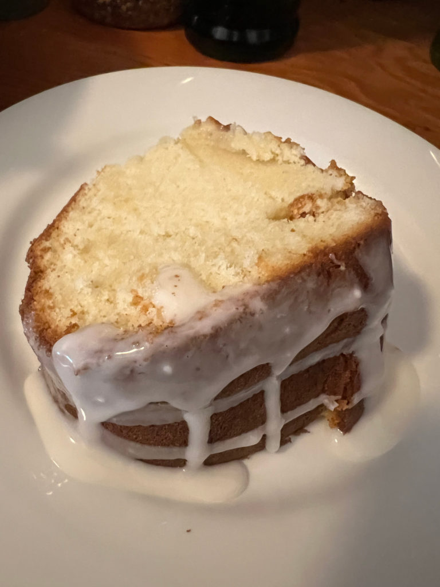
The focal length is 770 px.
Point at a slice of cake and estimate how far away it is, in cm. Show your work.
Location: (211, 297)
Edges: (34, 347), (389, 250)
Size in pixels = sqrt((389 - 34)^2 + (347 - 250)^2) = 368 px
Actual size ≈ 9.5 cm
Distance from the camera = focal length * actual size / size in pixels = 770 * 9.5 / 368 = 19.9 cm
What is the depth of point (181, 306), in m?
0.18
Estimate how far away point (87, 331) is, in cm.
18.4
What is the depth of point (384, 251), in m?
0.20
